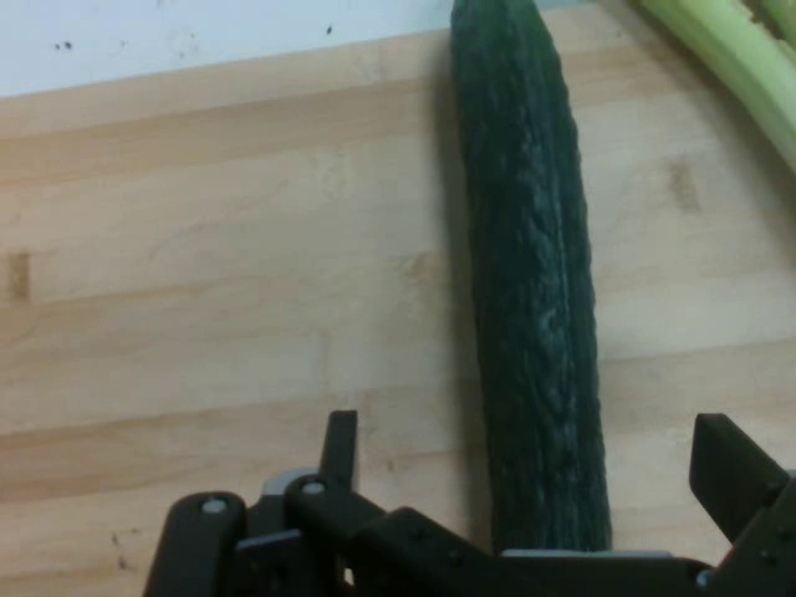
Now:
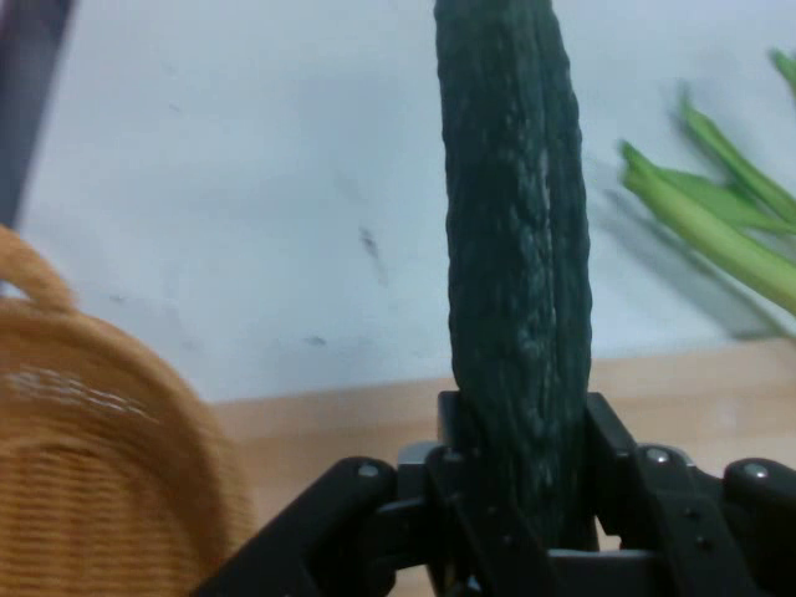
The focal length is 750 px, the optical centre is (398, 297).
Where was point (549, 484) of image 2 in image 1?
moved
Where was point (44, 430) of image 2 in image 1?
out of view
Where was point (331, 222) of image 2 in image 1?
out of view
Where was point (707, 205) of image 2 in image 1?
out of view
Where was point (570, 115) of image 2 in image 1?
moved
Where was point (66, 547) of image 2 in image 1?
out of view
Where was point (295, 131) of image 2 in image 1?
out of view
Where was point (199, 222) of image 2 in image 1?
out of view
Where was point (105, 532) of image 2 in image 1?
out of view
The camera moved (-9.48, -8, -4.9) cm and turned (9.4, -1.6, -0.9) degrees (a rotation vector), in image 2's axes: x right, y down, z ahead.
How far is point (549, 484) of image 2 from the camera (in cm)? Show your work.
In image 1: it moved, so can't triangulate
Depth by eye ≈ 15.2 cm
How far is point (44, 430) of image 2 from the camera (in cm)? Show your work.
In image 1: out of view, so can't triangulate
Depth by eye ≈ 36.8 cm
